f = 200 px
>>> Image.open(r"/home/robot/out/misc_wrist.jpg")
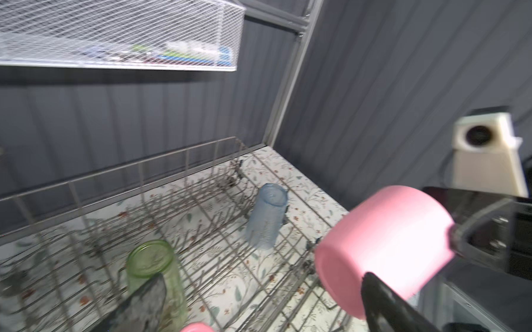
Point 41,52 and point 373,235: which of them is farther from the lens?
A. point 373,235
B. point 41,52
B. point 41,52

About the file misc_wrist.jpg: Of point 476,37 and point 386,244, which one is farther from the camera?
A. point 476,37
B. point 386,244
A. point 476,37

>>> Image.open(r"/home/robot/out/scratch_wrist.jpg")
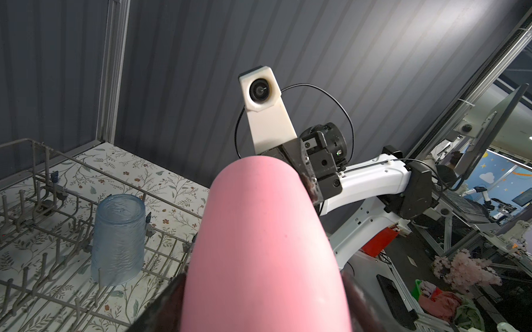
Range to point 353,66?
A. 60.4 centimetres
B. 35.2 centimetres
A. 60.4 centimetres

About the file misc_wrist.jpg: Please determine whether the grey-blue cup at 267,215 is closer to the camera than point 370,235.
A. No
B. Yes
A. No

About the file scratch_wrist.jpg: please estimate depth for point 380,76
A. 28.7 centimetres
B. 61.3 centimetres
B. 61.3 centimetres

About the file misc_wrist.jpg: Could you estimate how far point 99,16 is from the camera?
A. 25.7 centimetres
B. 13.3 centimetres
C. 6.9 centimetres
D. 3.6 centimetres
A. 25.7 centimetres

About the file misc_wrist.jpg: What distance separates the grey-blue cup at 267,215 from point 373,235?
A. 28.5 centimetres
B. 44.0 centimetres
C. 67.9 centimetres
A. 28.5 centimetres

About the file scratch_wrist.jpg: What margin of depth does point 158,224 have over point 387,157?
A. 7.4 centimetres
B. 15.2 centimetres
B. 15.2 centimetres

